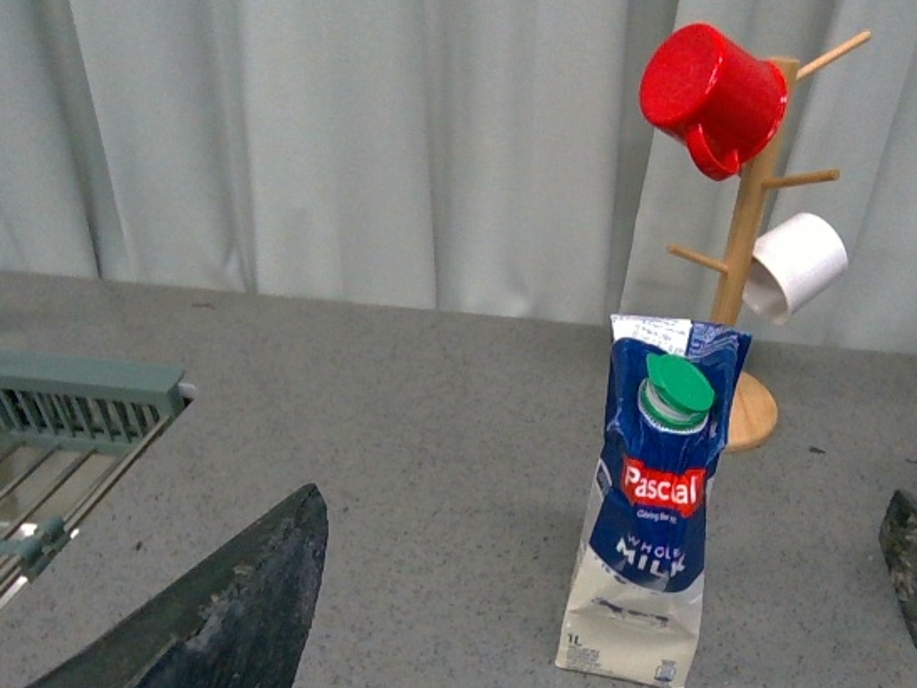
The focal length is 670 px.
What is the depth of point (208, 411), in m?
0.56
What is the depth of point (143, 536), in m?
0.45
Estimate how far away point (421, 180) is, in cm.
65.5
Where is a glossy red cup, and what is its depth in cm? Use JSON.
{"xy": [713, 96], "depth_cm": 39.4}
